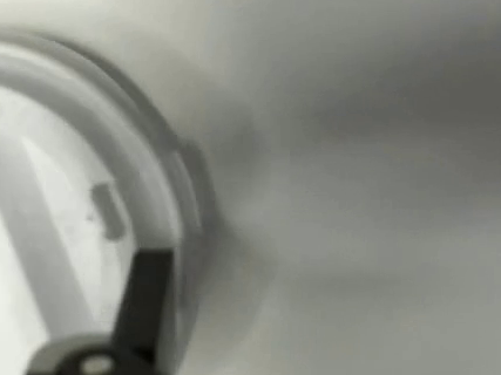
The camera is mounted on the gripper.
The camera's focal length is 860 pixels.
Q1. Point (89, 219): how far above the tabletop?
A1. Approximately 1.2 inches.

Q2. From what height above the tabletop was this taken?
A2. Approximately 7.5 inches.

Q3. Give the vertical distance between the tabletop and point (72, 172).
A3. Approximately 1.2 inches.

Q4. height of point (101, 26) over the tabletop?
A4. Approximately 0.0 inches.

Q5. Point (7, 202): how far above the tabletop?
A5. Approximately 1.1 inches.

